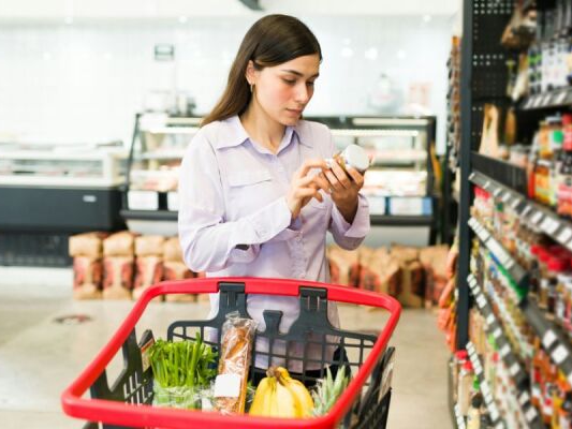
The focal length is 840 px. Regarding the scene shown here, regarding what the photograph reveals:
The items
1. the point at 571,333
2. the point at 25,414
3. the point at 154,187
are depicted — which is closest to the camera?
the point at 571,333

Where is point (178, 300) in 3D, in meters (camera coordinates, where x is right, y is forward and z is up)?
(-0.88, 6.91, -0.71)

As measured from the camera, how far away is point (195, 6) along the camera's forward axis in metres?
8.07

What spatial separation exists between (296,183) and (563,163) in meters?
0.72

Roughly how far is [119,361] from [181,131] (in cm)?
258

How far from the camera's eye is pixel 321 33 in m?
8.48

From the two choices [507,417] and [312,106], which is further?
[312,106]

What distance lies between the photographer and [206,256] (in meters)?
2.27

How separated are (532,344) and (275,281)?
863mm

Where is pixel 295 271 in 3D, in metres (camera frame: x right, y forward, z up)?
(0.03, 2.40, -0.16)

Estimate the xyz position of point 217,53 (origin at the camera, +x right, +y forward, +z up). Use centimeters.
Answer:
(-71, 870, 167)

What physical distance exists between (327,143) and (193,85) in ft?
21.2

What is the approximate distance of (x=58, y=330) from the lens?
6.01m

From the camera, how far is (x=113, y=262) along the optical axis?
694cm

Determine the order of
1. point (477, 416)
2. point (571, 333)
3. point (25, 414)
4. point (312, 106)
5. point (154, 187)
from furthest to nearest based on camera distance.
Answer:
point (312, 106) → point (154, 187) → point (25, 414) → point (477, 416) → point (571, 333)

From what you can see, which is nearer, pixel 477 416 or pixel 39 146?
pixel 477 416

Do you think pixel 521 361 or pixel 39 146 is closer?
pixel 521 361

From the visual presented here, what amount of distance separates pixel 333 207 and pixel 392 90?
6.01 meters

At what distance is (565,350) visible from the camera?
1970mm

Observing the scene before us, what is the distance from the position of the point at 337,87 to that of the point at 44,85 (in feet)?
10.2

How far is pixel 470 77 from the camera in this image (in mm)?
3834

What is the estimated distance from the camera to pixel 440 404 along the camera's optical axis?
4477 mm

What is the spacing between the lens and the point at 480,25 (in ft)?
12.7
